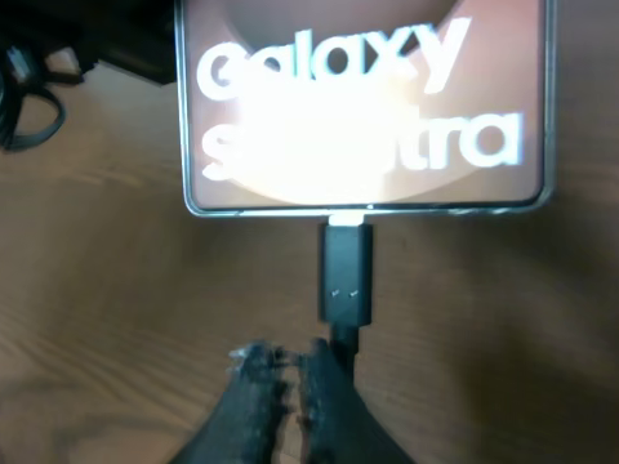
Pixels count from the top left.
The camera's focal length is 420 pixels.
<question>Not the pixel distance, the real one: how far is the surface at <355, 320> from the surface at <83, 143>? Report lengths in cm. Leave out the unit.</question>
<answer>50.1</answer>
<question>Please determine whether the surface at <83, 143> is closer to the camera than the surface at <468, 414>. Answer yes or no.</question>
<answer>No.</answer>
<question>What's the distance from my viewpoint to the surface at <551, 257>? Report lengths in cm. Leave out the unit.</question>
<answer>22.9</answer>
<question>Depth to the surface at <29, 324>, please. Report lengths in cm. Leave out the unit.</question>
<answer>33.0</answer>
